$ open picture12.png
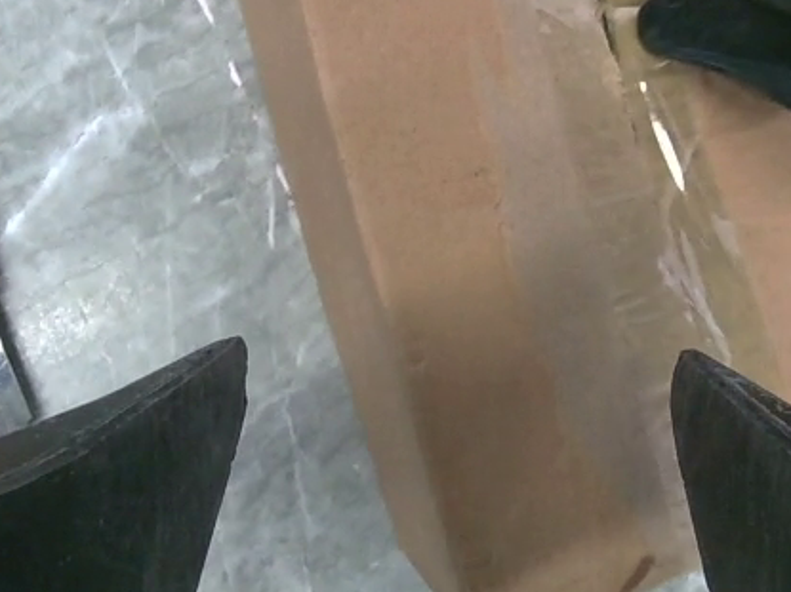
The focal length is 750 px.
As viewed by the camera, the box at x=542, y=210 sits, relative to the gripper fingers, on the right.
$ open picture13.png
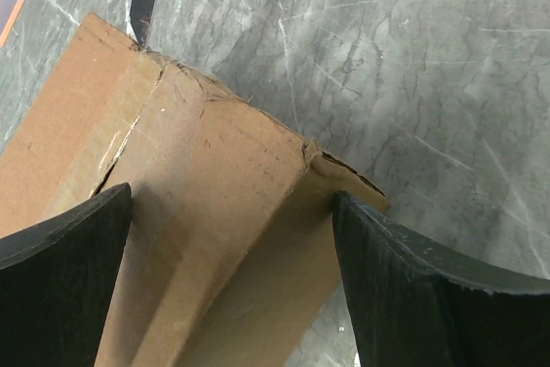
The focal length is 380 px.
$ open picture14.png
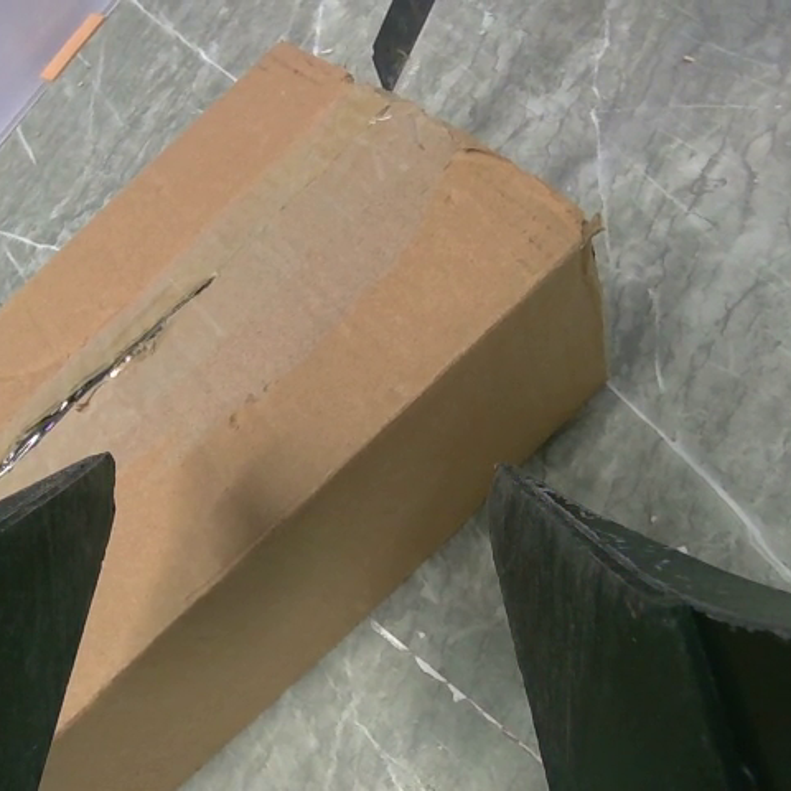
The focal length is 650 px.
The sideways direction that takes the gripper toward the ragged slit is left.
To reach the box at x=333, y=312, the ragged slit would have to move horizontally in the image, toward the right.
